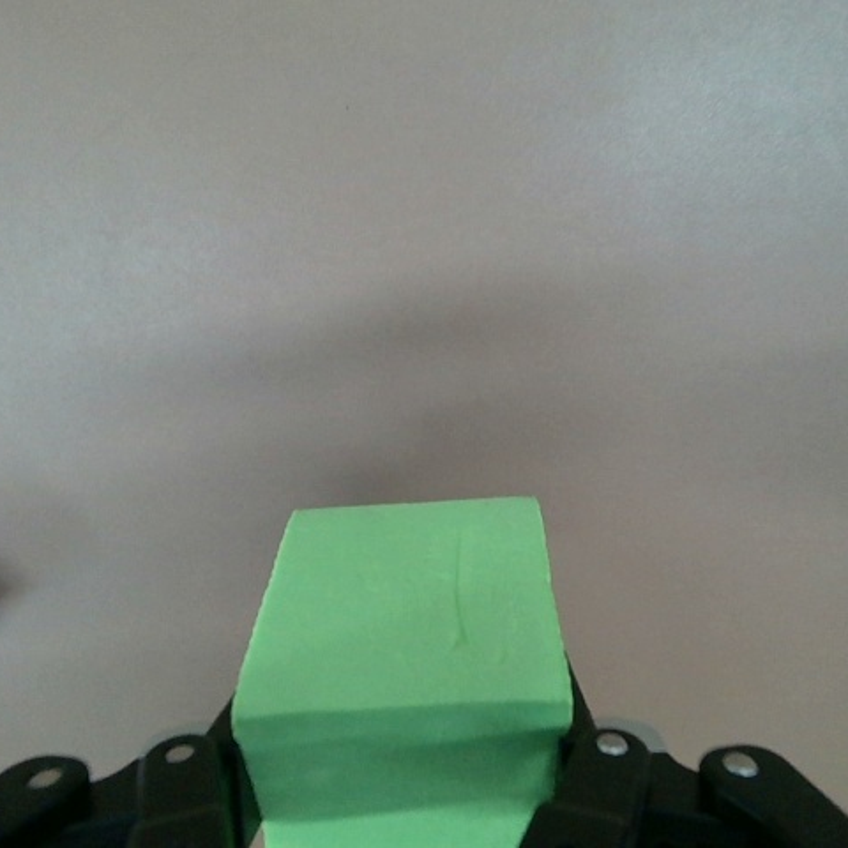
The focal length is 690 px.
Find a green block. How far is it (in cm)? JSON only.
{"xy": [403, 707], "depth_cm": 11.3}
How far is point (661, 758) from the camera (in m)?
0.116
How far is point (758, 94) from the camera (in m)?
0.279
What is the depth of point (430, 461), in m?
0.355
